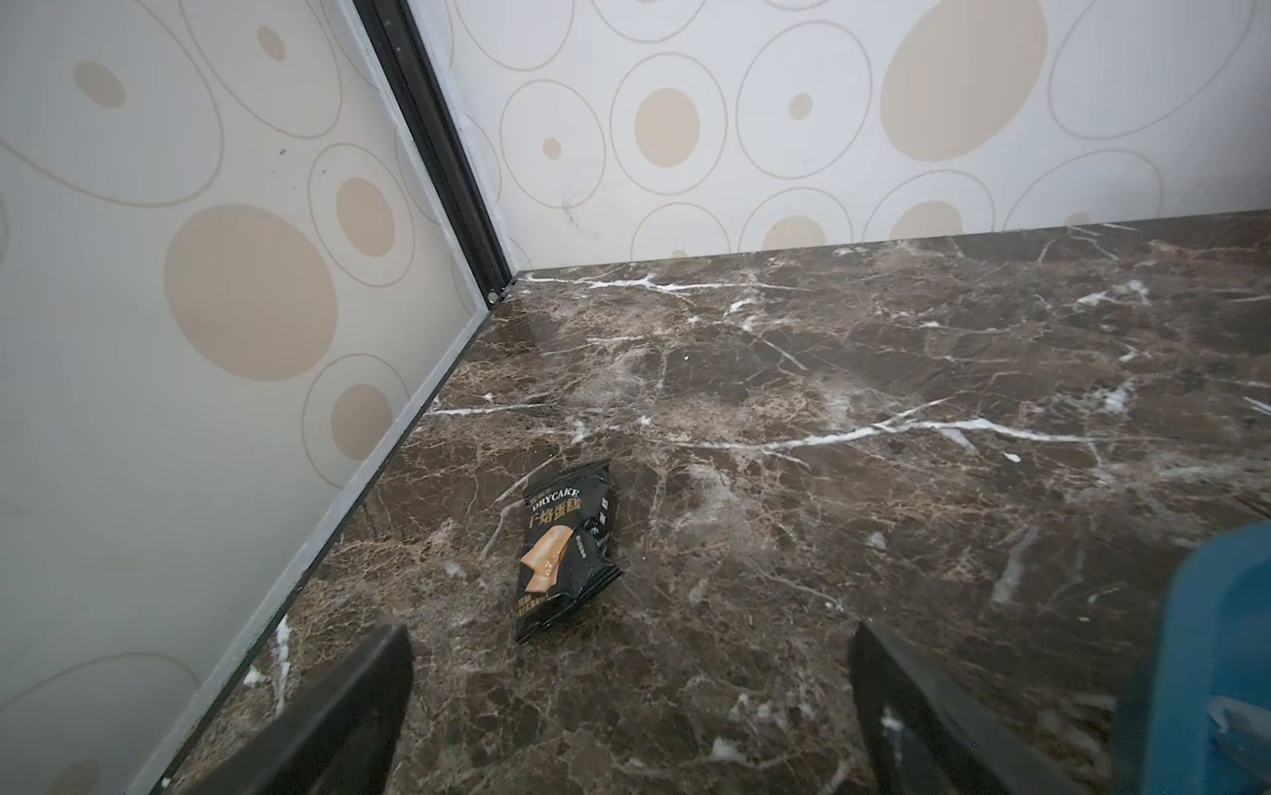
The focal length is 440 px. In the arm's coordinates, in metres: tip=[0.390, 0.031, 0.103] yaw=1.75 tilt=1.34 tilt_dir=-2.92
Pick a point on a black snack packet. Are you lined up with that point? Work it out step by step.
Black snack packet: pixel (563, 551)
Where the gripper would land if lowered vertically: (679, 767)
Offset right in the image: about -0.045 m
Offset up in the image: about 0.071 m
Image right, in the arm's axes = (cos(yaw), sin(yaw)) = (cos(1.75), sin(1.75)) = (-0.178, 0.984)
Image up, in the arm's axes = (-sin(yaw), cos(yaw)) = (-0.984, -0.178)
Move = offset right * image right + offset up * image up = -0.045 * (-0.178, 0.984) + 0.071 * (-0.984, -0.178) = (-0.062, -0.057) m
Goal = tip + move = (0.390, 0.031) + (-0.062, -0.057) = (0.328, -0.026) m
Distance to move = sqrt((-0.062)^2 + (-0.057)^2) = 0.084 m
Lined up (within 0.02 m)? 0.084 >= 0.02, so no
